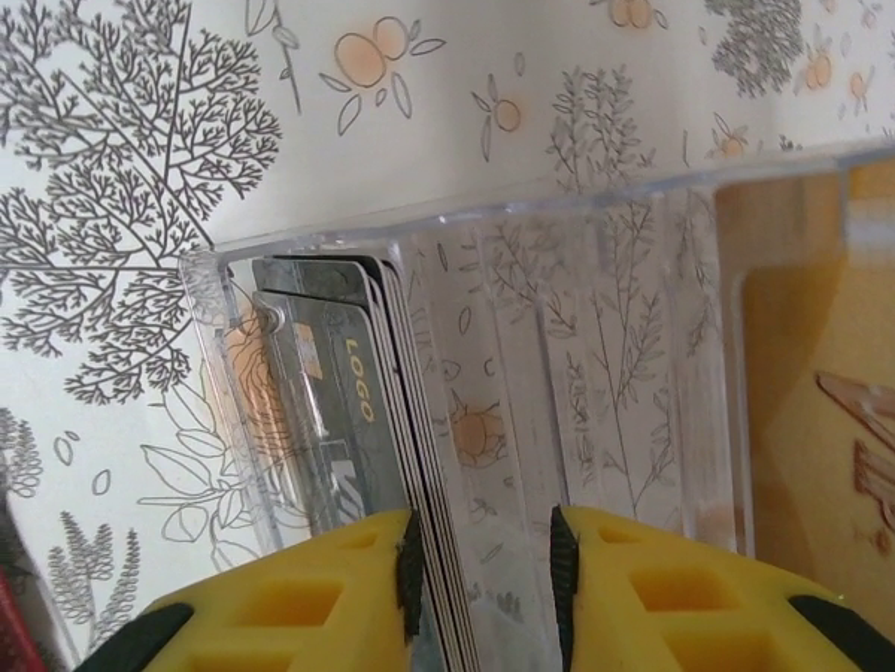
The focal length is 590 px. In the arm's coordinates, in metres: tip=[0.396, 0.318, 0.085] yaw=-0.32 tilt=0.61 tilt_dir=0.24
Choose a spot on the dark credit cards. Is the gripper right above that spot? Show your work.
Dark credit cards: pixel (351, 389)
Going straight down, the gripper lands at: (457, 509)
Error right in the picture ≈ -0.014 m
Error up in the picture ≈ 0.021 m
Picture right, in the arm's axes = (cos(yaw), sin(yaw)) = (cos(-0.32), sin(-0.32)) = (0.949, -0.315)
Picture up, in the arm's axes = (-sin(yaw), cos(yaw)) = (0.315, 0.949)
Move = error right × picture right + error up × picture up = -0.014 × (0.949, -0.315) + 0.021 × (0.315, 0.949) = (-0.007, 0.024) m
Goal = tip + move = (0.396, 0.318) + (-0.007, 0.024) = (0.389, 0.342) m
Length of the move = √((-0.007)² + 0.024²) = 0.025 m
Lined up (within 0.02 m)? 0.025 ≥ 0.02, so no
